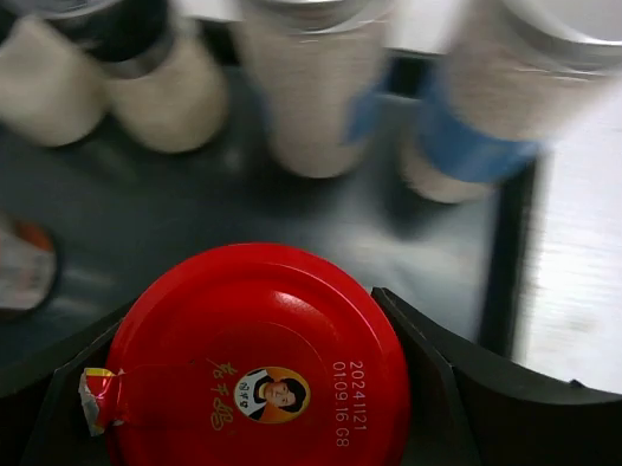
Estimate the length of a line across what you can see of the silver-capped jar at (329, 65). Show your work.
Real size: about 5.4 cm
Edge pixels: (245, 65), (386, 65)
Apparent size = 386 - 245 = 141 px
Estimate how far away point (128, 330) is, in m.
0.089
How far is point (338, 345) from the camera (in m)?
0.087
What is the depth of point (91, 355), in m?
0.086
